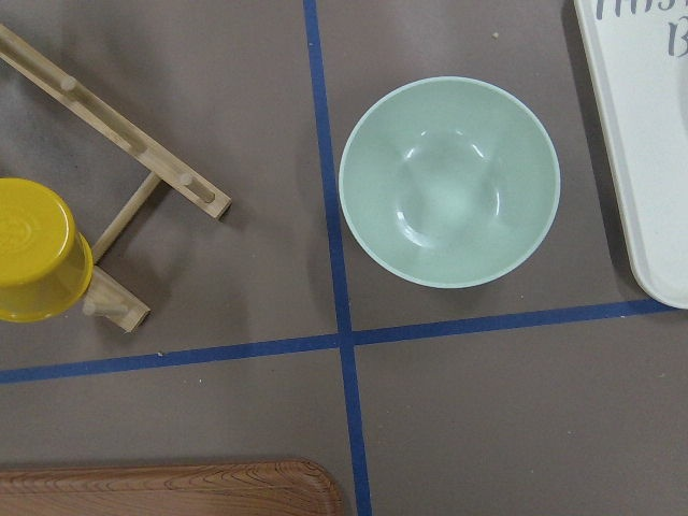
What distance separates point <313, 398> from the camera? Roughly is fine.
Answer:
Approx. 353 millimetres
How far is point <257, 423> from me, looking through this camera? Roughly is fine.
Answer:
Approx. 354 millimetres
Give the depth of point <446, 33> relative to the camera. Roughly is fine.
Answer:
Approx. 379 millimetres
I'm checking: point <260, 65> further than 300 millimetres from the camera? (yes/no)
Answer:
Yes
